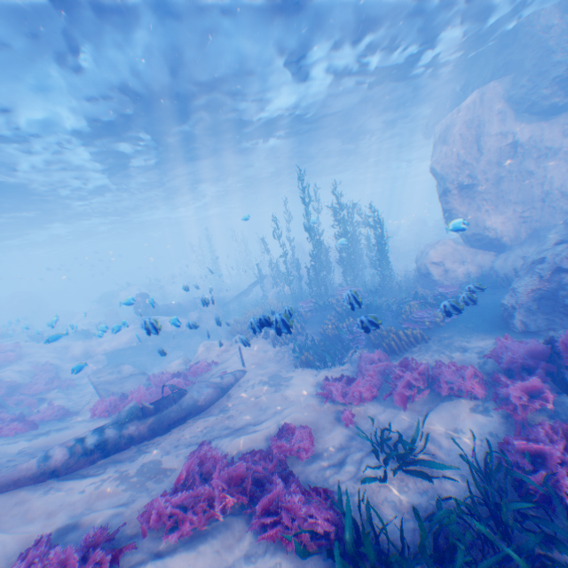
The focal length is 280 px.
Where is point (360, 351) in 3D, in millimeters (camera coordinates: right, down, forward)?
(2908, 2572, 10758)

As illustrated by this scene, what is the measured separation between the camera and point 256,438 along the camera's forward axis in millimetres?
7777

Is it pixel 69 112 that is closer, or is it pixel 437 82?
pixel 69 112

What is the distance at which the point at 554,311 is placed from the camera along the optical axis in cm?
846

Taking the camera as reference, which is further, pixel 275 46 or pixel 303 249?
pixel 303 249

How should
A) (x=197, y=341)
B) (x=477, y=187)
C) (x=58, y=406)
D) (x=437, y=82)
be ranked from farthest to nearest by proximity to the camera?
(x=197, y=341), (x=437, y=82), (x=477, y=187), (x=58, y=406)

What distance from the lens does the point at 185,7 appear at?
8.88m

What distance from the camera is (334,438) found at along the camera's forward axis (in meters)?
7.18

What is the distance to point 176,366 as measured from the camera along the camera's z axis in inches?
552

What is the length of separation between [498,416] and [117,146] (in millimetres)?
21688

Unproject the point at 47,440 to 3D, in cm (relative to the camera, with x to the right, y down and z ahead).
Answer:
(-699, 463, 839)

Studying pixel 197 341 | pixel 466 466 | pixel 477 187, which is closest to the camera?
pixel 466 466

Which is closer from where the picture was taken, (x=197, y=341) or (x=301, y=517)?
(x=301, y=517)

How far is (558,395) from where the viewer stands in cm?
607

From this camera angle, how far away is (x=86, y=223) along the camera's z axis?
1454 inches

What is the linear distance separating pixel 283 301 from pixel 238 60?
13388 millimetres

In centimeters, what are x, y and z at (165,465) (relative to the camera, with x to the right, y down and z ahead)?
(-286, 438, 685)

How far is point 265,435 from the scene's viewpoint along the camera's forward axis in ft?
25.8

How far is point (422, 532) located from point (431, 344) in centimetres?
674

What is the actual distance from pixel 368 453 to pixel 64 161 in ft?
74.2

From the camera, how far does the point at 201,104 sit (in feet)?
47.8

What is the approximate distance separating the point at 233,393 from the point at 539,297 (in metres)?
10.6

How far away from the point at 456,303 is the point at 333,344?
579 cm
